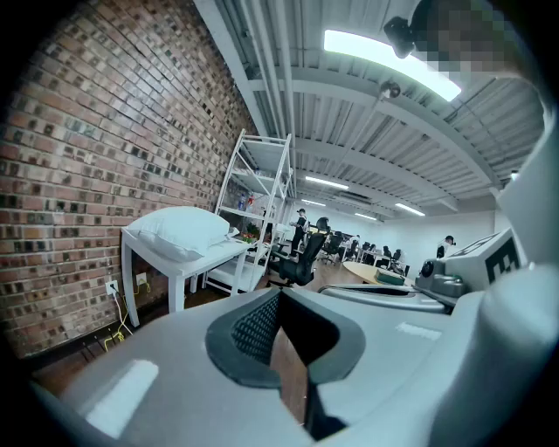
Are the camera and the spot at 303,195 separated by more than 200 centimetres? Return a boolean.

True

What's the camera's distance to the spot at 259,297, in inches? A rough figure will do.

4 inches.

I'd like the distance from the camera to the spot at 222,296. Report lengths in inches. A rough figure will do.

53 inches.

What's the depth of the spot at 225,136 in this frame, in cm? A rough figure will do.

123 centimetres.

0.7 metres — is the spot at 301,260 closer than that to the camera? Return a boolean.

False

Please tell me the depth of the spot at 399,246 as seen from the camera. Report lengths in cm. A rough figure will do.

397 centimetres.

